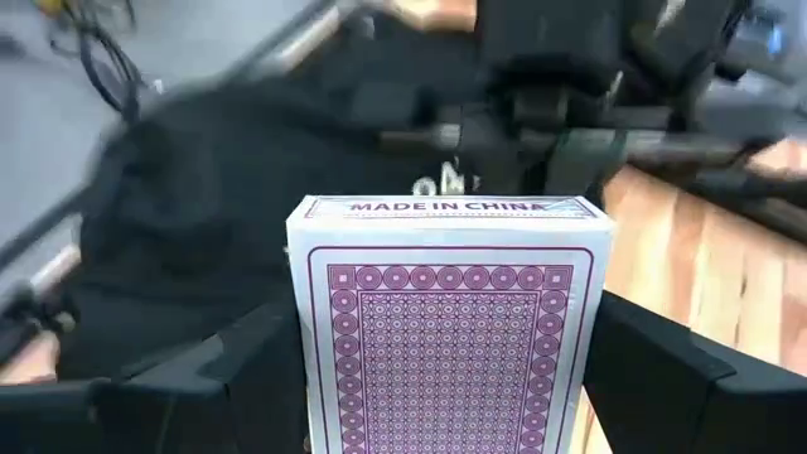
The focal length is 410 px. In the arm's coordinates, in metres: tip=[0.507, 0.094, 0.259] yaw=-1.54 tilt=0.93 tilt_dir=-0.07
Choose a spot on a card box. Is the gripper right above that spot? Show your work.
Card box: pixel (449, 331)
Spot straight below the gripper: (444, 302)
Offset right in the image ≈ -0.002 m
Offset up in the image ≈ -0.014 m
Image right, in the arm's axes = (cos(yaw), sin(yaw)) = (cos(-1.54), sin(-1.54)) = (0.031, -1.000)
Image up, in the arm's axes = (-sin(yaw), cos(yaw)) = (1.000, 0.031)
Move = offset right * image right + offset up * image up = -0.002 * (0.031, -1.000) + (-0.014) * (1.000, 0.031) = (-0.014, 0.002) m
Goal = tip + move = (0.507, 0.094) + (-0.014, 0.002) = (0.493, 0.096) m
Length of the move = sqrt((-0.014)^2 + 0.002^2) = 0.014 m
Lined up (within 0.02 m)? 0.014 < 0.02, so yes
